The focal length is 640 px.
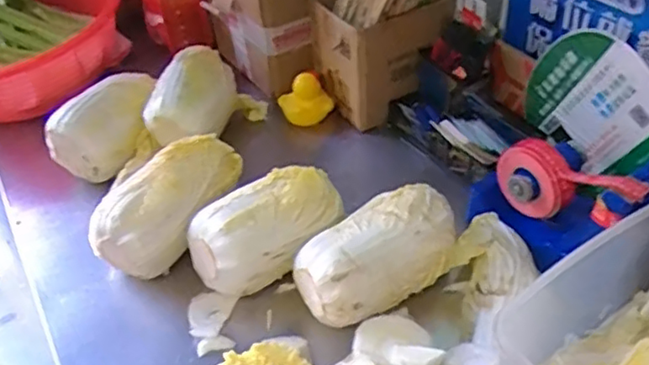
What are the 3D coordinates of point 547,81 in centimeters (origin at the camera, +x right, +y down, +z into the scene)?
(24.7, -11.1, 70.4)

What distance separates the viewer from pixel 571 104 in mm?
692

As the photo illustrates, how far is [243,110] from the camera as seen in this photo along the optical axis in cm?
89.9

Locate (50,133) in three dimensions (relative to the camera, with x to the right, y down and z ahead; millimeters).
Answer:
(-340, -61, 792)

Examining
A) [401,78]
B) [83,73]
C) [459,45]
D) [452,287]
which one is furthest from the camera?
[83,73]

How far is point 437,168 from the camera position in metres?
0.817

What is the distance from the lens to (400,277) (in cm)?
61.1

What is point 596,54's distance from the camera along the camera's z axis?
62.2 centimetres

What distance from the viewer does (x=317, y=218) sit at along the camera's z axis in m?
0.669

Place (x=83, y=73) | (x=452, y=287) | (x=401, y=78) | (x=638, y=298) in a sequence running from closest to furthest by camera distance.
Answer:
1. (x=638, y=298)
2. (x=452, y=287)
3. (x=401, y=78)
4. (x=83, y=73)

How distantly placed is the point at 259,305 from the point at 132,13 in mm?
596

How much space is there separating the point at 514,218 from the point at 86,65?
0.658 m

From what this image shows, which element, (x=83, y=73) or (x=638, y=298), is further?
(x=83, y=73)

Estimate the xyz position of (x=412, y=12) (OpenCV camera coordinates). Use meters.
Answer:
(0.109, -0.211, 0.790)

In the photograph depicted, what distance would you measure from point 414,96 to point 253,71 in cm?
24.5

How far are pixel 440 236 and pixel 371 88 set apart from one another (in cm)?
27.3

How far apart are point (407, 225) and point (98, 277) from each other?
0.354 m

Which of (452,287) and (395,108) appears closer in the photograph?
(452,287)

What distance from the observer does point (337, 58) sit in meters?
0.831

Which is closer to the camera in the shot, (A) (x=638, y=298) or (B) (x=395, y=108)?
(A) (x=638, y=298)

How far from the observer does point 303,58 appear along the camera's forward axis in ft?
2.940

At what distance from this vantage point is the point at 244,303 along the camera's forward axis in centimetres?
67.5

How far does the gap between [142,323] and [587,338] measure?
440 mm
